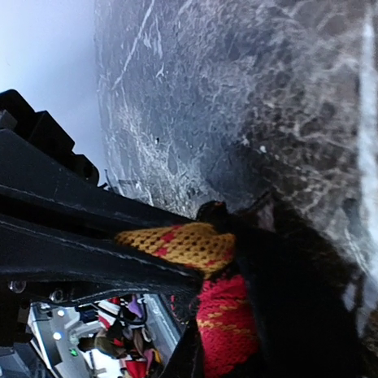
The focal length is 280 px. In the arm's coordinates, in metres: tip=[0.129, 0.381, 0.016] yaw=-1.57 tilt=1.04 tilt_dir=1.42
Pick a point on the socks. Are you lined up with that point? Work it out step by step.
Socks: at (227, 326)
Where the gripper would land if it went straight down: (257, 322)
Gap right in the image ≈ 0.020 m, ignoring height (the point only appears left of the landing spot because of the viewpoint)
Gap up in the image ≈ 0.029 m
Image right, in the arm's axes = (cos(yaw), sin(yaw)) = (cos(-1.57), sin(-1.57)) = (0.001, -1.000)
Image up, in the arm's axes = (-sin(yaw), cos(yaw)) = (1.000, 0.001)
Move = gap right * image right + gap up * image up = 0.020 * (0.001, -1.000) + 0.029 * (1.000, 0.001) = (0.029, -0.020) m
Target = tip + move = (0.129, 0.381) + (0.029, -0.020) = (0.158, 0.361) m
Distance to move = sqrt(0.029^2 + (-0.020)^2) = 0.035 m
Lined up (within 0.02 m)? 0.035 >= 0.02, so no
